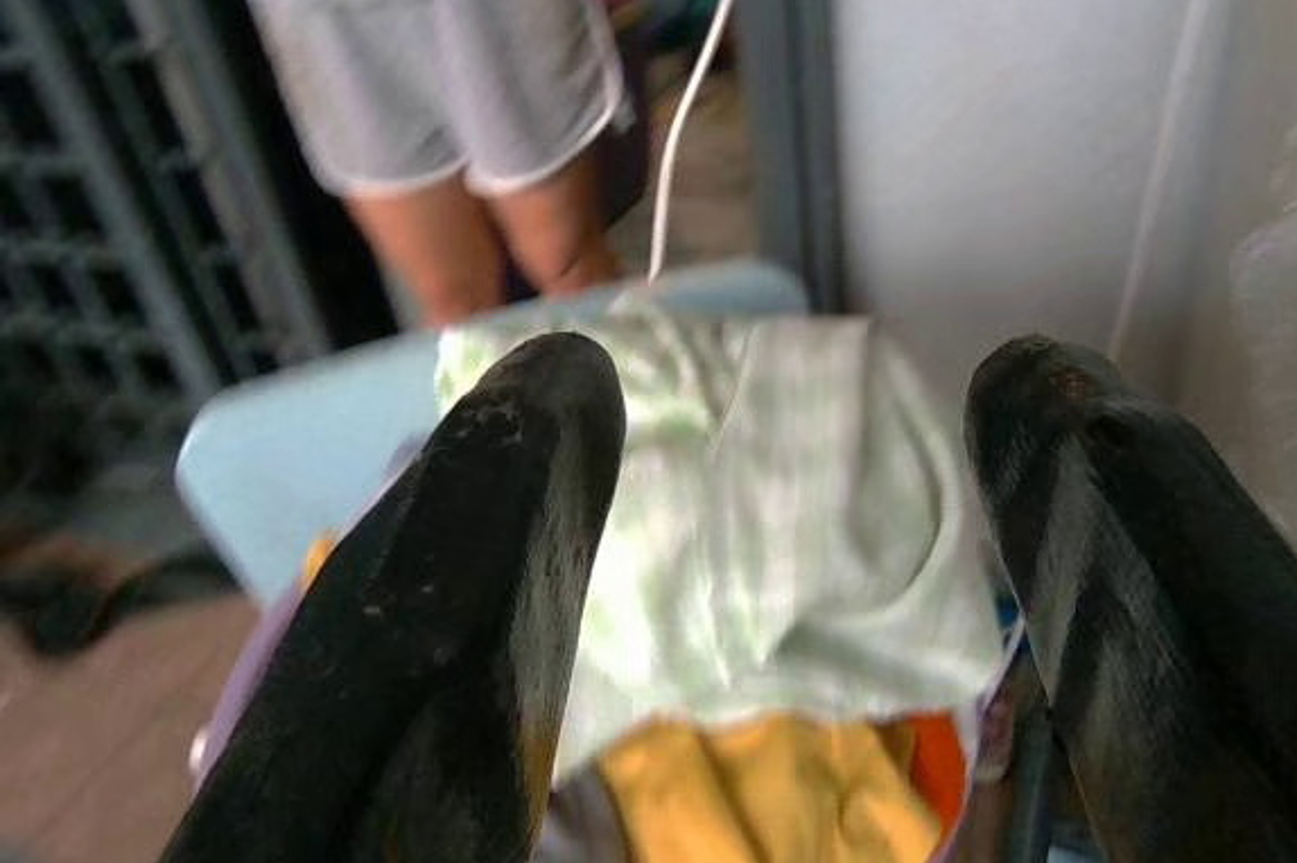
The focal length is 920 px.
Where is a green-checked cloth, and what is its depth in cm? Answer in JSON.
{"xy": [791, 565], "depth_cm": 29.1}
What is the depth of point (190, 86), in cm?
103.7
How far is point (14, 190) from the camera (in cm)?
118.1
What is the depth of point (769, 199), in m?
0.83
